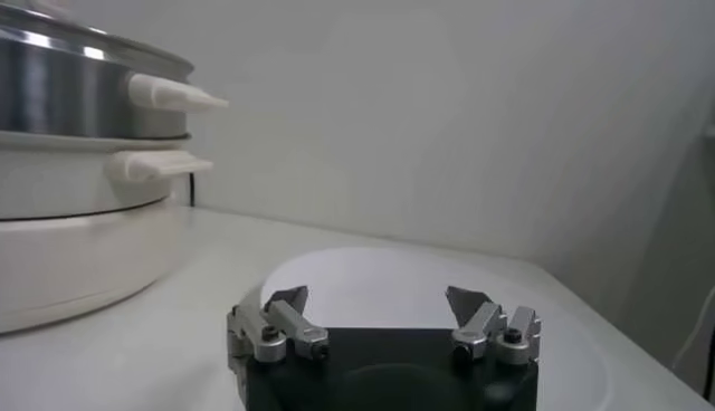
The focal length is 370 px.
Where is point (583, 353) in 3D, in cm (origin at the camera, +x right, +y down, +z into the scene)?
(19.6, 12.9, 32.1)

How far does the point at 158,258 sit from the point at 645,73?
738 mm

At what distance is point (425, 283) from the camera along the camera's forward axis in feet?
1.53

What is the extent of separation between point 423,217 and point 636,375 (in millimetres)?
366

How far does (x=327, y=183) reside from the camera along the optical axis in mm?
640

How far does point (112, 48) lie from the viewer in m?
0.26

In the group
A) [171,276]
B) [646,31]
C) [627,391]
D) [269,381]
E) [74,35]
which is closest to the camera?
[269,381]

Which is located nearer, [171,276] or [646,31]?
[171,276]

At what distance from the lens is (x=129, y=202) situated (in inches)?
11.88

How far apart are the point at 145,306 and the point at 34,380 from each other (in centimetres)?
9.9

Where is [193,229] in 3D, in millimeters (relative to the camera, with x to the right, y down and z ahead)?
(-252, 34, 546)

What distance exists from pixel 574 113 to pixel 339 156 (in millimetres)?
397

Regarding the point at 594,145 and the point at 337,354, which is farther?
the point at 594,145

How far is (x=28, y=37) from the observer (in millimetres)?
224

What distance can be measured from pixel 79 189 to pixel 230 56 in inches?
16.34

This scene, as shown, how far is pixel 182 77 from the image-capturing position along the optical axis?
1.106ft

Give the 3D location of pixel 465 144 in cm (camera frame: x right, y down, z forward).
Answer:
(17.5, -10.5, 61.6)

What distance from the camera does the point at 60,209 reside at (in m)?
0.26

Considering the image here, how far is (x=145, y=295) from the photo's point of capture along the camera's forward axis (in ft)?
1.14

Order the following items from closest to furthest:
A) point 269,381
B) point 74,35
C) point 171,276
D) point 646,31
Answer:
point 269,381 < point 74,35 < point 171,276 < point 646,31

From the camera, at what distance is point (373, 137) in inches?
24.35

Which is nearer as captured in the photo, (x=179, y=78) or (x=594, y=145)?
(x=179, y=78)

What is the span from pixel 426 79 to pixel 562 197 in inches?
12.24
